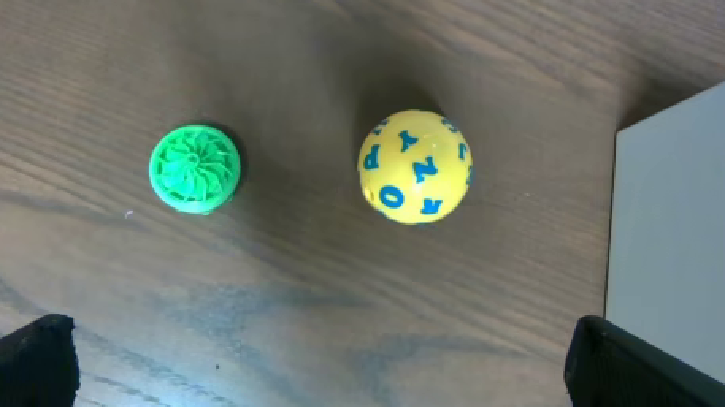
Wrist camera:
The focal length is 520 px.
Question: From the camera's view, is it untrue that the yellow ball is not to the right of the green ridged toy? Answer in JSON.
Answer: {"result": "yes"}

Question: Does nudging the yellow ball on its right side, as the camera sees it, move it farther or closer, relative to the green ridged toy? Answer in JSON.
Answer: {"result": "closer"}

